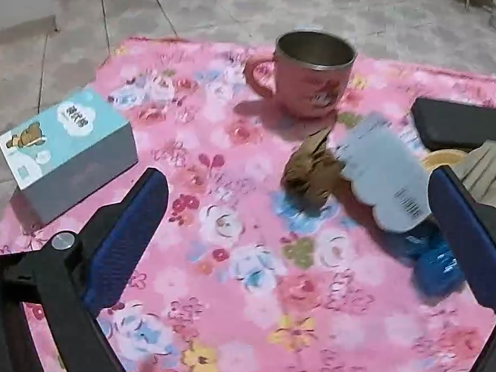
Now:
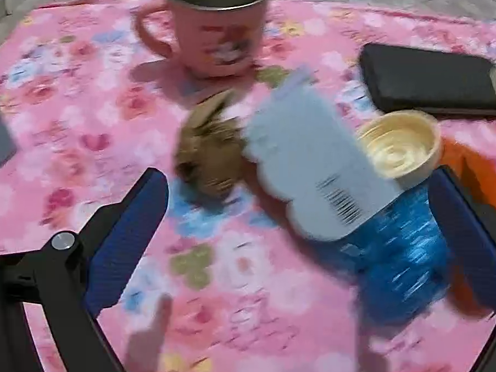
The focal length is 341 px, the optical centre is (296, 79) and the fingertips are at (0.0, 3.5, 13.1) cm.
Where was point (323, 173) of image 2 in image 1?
[397, 187]
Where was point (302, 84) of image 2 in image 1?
[381, 126]
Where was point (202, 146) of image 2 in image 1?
[313, 167]
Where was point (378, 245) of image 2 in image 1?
[428, 238]
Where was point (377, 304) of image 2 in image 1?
[427, 280]
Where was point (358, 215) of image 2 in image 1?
[419, 214]
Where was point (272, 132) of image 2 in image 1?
[360, 160]
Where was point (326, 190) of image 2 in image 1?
[399, 198]
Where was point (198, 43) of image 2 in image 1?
[298, 90]
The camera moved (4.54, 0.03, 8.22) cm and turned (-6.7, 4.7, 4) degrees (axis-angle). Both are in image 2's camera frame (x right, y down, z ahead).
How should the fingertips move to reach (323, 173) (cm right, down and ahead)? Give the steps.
Match in image 1: (397, 187)
Lens distortion: too large to triangulate
Estimated depth ≈ 15.9 cm
Right of the camera ≈ 1.3 cm
Down from the camera ≈ 4.6 cm
From the fingertips = (right, down, depth) - fingertips = (1.3, 4.6, 15.9) - (0.0, 3.5, 13.1) = (1.3, 1.1, 2.8) cm
Is that point where the fingertips would close? no
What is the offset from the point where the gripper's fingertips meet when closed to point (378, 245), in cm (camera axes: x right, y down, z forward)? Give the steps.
Match in image 1: (428, 238)
Lens distortion: too large to triangulate
Estimated depth ≈ 14.7 cm
Right of the camera ≈ 4.0 cm
Down from the camera ≈ 8.1 cm
From the fingertips = (right, down, depth) - fingertips = (4.0, 8.1, 14.7) - (0.0, 3.5, 13.1) = (4.0, 4.6, 1.6) cm
Is that point where the fingertips would close? no
